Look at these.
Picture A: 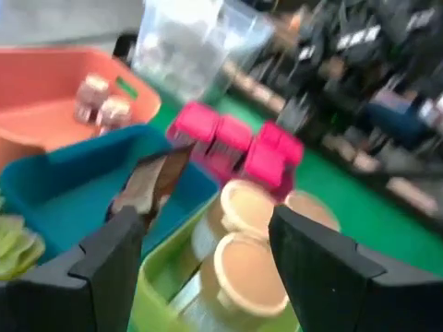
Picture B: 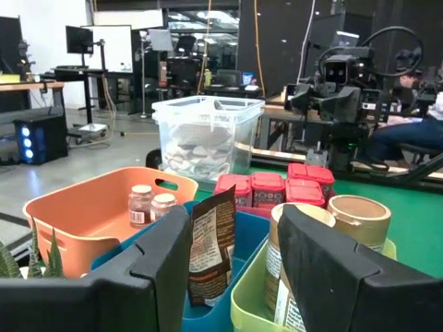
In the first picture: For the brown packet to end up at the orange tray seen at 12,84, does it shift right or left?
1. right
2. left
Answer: 2. left
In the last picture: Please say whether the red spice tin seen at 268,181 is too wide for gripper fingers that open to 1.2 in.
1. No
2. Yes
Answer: 2. Yes
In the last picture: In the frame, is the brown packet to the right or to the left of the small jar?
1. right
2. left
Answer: 1. right
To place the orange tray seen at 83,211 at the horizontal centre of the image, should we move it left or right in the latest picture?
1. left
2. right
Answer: 2. right
